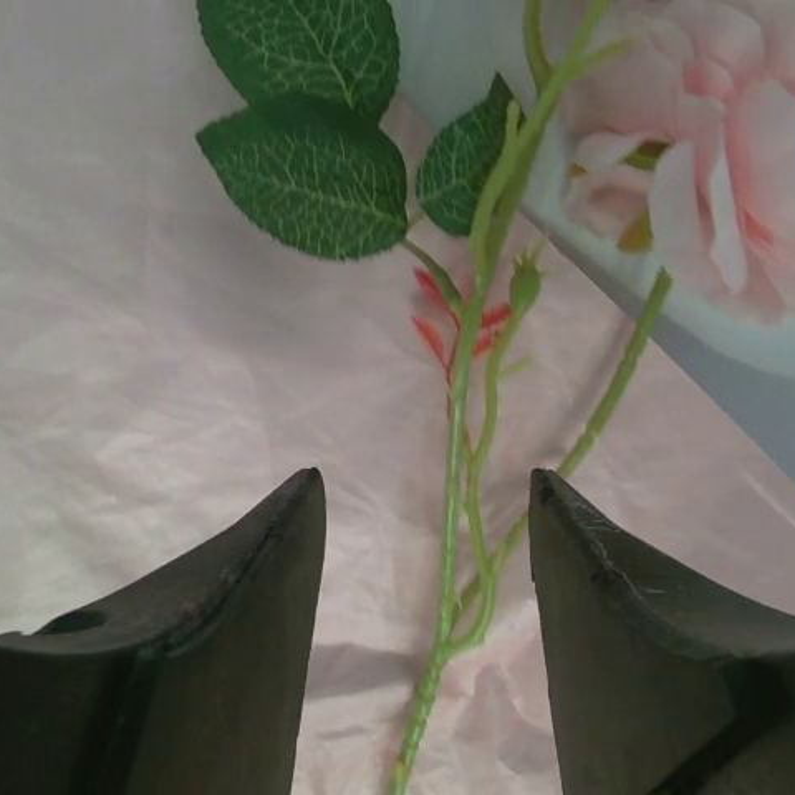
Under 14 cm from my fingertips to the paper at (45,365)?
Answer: yes
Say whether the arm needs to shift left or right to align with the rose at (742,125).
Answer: right
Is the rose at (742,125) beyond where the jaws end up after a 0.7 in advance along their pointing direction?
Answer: yes
